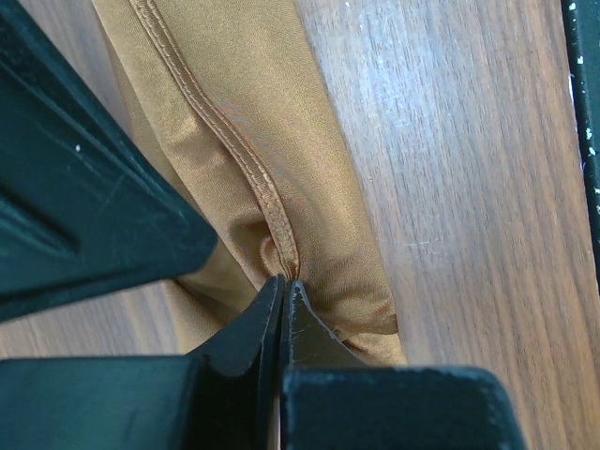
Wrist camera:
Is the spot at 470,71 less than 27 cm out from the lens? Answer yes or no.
Yes
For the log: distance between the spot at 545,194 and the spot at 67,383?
189 mm
